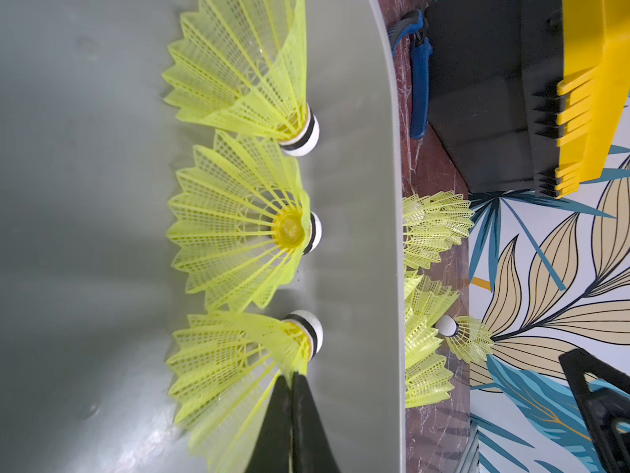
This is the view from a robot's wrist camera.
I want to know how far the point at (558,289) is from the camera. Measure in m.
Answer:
0.545m
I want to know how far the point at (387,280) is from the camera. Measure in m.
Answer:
0.147m
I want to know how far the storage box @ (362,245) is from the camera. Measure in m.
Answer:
0.154m
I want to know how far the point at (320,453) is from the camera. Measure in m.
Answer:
0.062m
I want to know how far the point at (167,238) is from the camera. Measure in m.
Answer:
0.106m
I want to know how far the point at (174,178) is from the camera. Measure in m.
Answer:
0.108m
